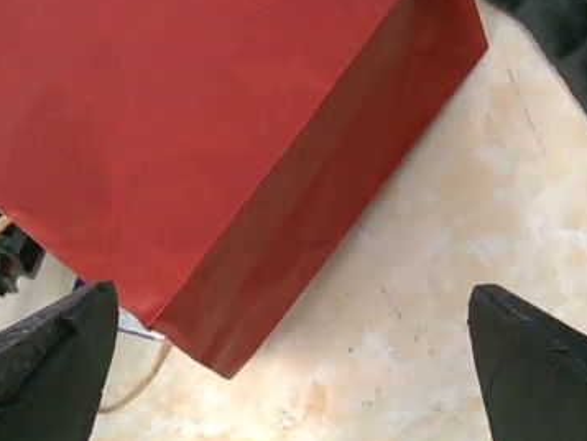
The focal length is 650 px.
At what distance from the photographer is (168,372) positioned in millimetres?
465

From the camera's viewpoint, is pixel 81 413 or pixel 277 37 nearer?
pixel 81 413

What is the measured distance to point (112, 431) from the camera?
47.3 cm

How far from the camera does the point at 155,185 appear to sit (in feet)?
1.038

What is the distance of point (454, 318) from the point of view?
1.248 feet

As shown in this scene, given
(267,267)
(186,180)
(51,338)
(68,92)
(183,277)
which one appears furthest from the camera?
(68,92)

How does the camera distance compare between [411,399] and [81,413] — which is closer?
[81,413]

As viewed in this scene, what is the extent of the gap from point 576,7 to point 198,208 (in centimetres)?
26.2

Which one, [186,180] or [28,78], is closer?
[186,180]

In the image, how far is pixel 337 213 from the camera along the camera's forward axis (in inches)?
14.66

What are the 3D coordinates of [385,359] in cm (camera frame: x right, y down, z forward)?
(5.6, 8.4, 39.3)

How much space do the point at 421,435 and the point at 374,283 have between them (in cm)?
9.5

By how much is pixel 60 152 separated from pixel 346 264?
18.8 cm

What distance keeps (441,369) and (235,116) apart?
18.9cm

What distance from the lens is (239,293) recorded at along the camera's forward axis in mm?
330

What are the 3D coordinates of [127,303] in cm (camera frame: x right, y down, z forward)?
(-7.4, 3.7, 28.9)

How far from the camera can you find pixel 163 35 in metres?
0.367

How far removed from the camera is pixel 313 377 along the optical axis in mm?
412

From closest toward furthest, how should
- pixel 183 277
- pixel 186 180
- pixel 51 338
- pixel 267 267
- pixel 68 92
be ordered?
pixel 51 338
pixel 183 277
pixel 186 180
pixel 267 267
pixel 68 92

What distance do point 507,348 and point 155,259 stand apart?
202 millimetres

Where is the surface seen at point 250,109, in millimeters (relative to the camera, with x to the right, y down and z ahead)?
(-21, -54, 316)

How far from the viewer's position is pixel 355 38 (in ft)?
1.025

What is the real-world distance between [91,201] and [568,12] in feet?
0.978
